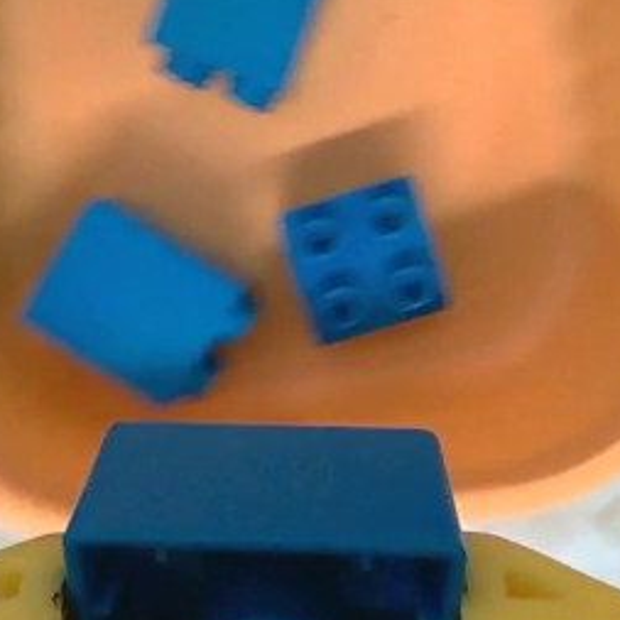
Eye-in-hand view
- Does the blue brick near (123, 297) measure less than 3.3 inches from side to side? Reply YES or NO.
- YES.
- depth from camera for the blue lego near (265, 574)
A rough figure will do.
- Its depth is about 3 inches.
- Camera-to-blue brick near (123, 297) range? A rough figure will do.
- Approximately 8 inches.
